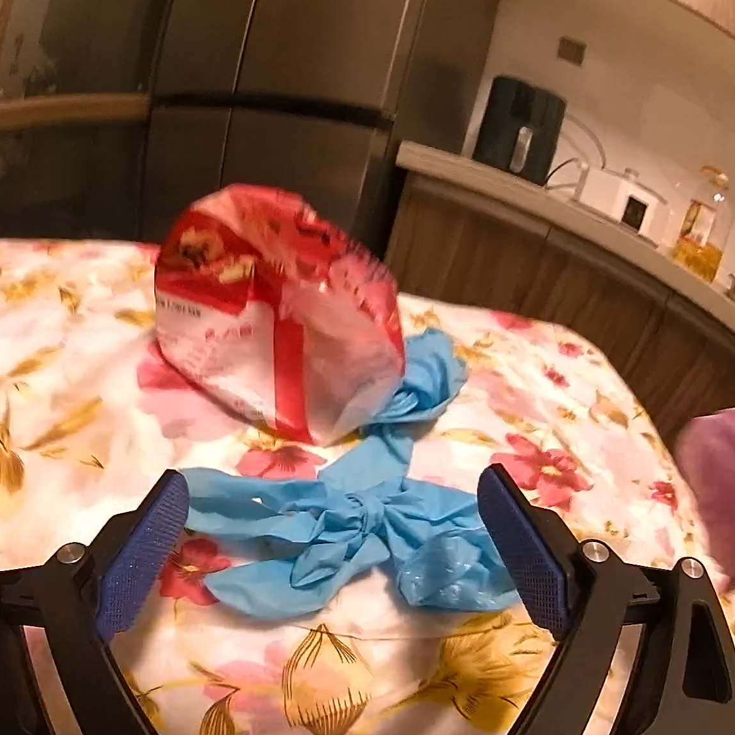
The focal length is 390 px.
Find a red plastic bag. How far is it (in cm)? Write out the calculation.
Pixel: (275, 314)
Edges: (214, 396), (344, 233)
Span in the image = √((344 - 214)² + (396 - 233)²) = 208 px
True span ≈ 10.5 cm
Depth = focal length · true span / span in the image = 390 · 10.5 / 208 = 19.7 cm
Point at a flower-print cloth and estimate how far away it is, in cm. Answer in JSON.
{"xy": [15, 407], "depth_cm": 14.7}
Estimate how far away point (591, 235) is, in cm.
59.2
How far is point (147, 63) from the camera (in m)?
0.81
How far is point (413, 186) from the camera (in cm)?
74.6
